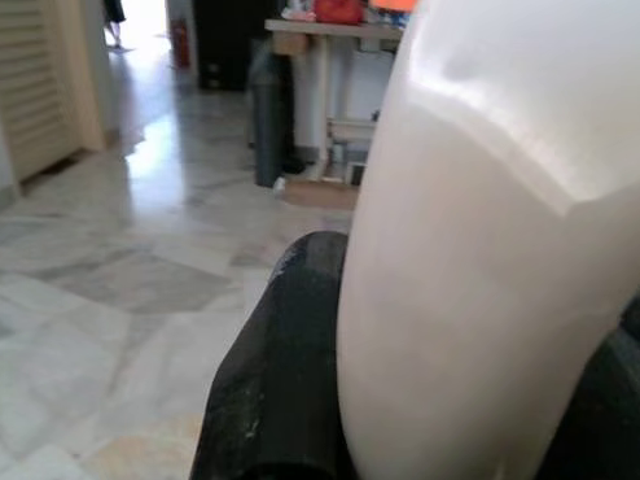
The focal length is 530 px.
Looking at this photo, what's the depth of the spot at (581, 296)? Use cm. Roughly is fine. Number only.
6

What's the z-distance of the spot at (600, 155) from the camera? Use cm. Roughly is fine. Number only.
5

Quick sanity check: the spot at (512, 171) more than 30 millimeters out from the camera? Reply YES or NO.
YES.

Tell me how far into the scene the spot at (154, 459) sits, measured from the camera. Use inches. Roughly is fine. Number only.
40

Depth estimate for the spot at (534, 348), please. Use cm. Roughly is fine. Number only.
6

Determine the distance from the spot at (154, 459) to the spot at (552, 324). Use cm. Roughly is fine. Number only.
110

